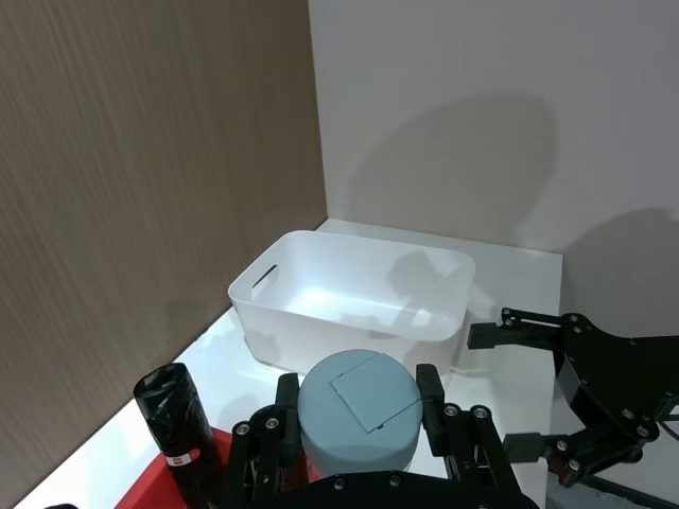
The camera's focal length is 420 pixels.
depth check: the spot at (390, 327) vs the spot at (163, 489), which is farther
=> From the camera's viewpoint, the farther of the spot at (390, 327) and the spot at (163, 489) is the spot at (390, 327).
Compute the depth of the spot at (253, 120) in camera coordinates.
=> From the viewpoint of this photo, the spot at (253, 120) is 671 millimeters away.
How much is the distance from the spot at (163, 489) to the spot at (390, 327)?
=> The direct distance between the spot at (163, 489) and the spot at (390, 327) works out to 361 millimeters.
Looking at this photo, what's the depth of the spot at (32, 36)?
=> The camera is separated from the spot at (32, 36) by 381 millimeters.
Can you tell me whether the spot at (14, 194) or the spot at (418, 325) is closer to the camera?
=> Of the spot at (14, 194) and the spot at (418, 325), the shallower in depth is the spot at (14, 194).
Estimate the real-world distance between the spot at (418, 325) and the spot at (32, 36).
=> Between the spot at (418, 325) and the spot at (32, 36), the distance is 565 millimeters.
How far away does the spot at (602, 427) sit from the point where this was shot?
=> The range from the camera to the spot at (602, 427) is 217 millimeters.
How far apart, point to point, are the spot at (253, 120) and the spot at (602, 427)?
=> From the spot at (253, 120) to the spot at (602, 427) it is 612 millimeters.
